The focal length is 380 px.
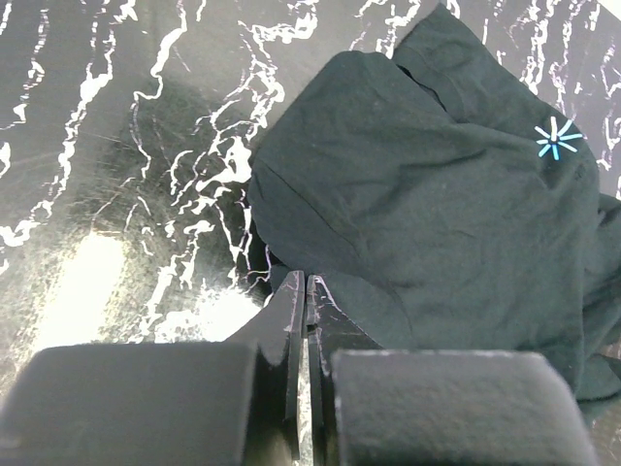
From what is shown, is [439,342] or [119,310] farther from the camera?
[439,342]

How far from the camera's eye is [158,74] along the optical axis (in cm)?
31.0

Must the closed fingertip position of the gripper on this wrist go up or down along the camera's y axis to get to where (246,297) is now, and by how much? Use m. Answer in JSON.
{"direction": "down", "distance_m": 0.034}

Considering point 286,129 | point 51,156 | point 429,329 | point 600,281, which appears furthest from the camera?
point 600,281

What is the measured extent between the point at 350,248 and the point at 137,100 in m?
0.22

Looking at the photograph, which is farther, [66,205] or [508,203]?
[508,203]

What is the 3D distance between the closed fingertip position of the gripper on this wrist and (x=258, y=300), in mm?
191

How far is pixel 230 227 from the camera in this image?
1.068 ft

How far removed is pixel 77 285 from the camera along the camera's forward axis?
11.21 inches

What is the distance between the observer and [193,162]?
317 mm

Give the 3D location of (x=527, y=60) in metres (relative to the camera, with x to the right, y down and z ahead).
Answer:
(0.260, -0.212, 0.452)

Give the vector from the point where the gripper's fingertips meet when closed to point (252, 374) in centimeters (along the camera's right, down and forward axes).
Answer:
(-0.4, -0.5, -11.0)

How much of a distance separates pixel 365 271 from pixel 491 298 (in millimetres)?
165

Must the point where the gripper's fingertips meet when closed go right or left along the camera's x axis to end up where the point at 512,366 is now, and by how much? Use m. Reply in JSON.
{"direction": "right", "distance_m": 0.020}

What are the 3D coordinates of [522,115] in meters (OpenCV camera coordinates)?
(0.234, -0.135, 0.417)

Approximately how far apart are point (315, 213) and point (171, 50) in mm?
184

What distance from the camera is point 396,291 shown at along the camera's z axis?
0.38 metres

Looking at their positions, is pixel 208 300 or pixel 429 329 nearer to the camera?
pixel 208 300

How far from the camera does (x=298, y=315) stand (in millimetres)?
103

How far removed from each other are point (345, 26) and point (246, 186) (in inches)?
7.50

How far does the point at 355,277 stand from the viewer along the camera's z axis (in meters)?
0.36

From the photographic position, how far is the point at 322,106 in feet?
1.18

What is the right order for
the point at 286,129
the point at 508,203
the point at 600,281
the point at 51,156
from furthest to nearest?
the point at 600,281, the point at 508,203, the point at 286,129, the point at 51,156

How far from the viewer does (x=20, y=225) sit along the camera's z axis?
274 mm

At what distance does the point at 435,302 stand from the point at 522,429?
38.8 cm

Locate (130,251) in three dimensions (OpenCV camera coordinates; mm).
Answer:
(-144, 12, 298)

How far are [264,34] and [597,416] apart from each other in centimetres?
55.5
